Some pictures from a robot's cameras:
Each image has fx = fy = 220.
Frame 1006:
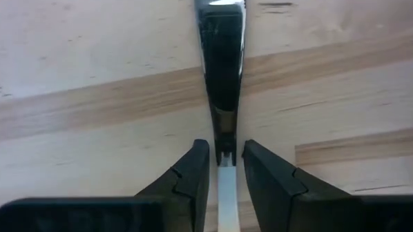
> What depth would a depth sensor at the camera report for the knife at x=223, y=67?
9.8 cm
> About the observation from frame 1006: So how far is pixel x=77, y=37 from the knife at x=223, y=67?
7.0 cm
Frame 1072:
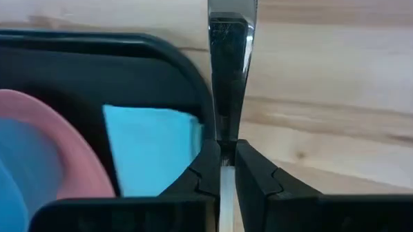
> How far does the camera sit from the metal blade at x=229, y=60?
10.1 cm
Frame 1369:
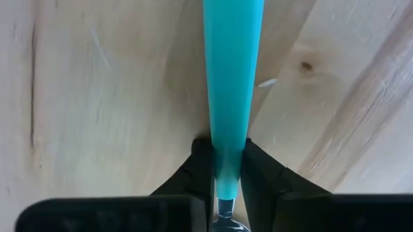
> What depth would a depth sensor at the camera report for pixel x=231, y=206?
11.5 cm
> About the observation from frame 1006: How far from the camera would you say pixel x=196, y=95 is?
11.1 cm
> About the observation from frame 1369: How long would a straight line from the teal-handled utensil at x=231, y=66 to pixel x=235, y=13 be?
1.6 cm
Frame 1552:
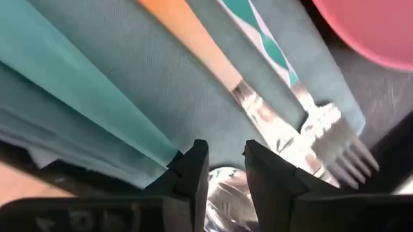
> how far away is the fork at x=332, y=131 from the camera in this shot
15.1 cm
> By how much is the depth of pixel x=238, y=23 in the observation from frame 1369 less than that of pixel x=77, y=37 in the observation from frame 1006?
4.2 cm
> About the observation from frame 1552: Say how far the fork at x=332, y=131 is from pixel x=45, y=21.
16.7 cm
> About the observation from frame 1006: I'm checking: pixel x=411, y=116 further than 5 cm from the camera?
yes
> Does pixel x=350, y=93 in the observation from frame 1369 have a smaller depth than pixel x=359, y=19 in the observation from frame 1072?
yes
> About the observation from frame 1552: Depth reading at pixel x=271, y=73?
12.3 cm
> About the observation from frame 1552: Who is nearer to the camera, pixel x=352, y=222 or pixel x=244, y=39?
pixel x=352, y=222
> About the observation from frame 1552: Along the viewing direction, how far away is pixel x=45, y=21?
8.4 cm
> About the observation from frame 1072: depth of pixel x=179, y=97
22.1 cm
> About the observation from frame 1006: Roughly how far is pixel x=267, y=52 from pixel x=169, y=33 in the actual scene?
4.6 cm
